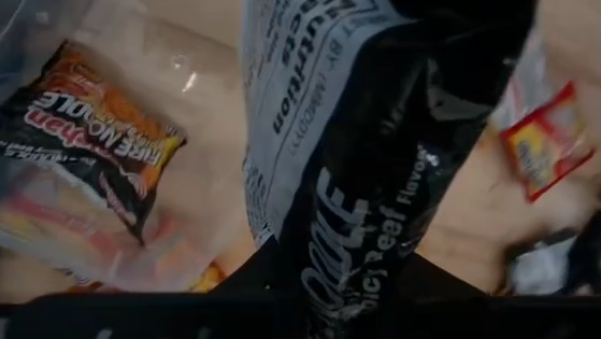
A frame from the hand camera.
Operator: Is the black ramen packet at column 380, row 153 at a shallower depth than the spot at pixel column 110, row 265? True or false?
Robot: true
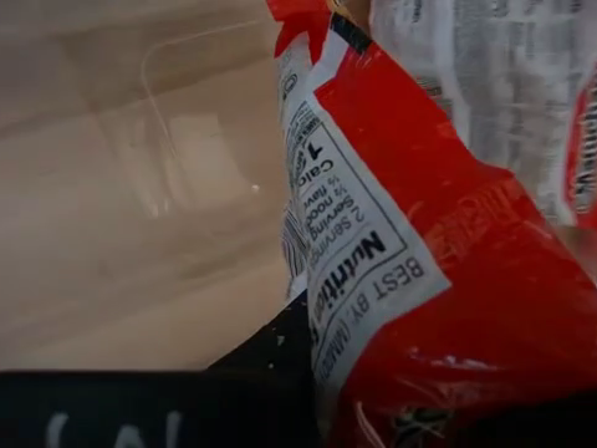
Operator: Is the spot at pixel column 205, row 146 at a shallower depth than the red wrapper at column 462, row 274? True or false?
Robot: false
